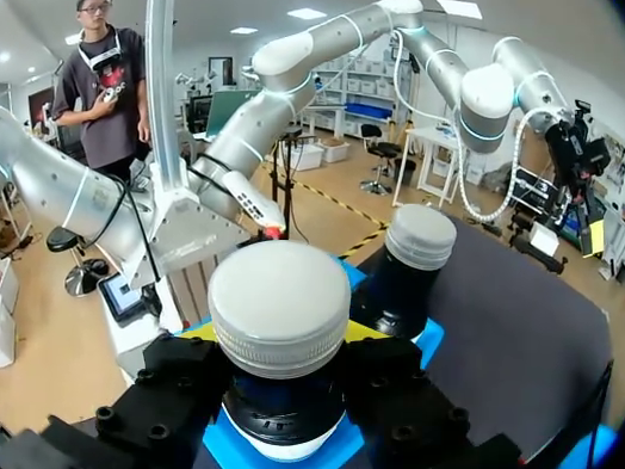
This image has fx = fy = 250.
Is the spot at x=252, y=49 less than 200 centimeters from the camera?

No.

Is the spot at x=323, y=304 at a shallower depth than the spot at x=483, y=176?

Yes.

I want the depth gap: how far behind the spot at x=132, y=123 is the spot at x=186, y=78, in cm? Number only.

330.6

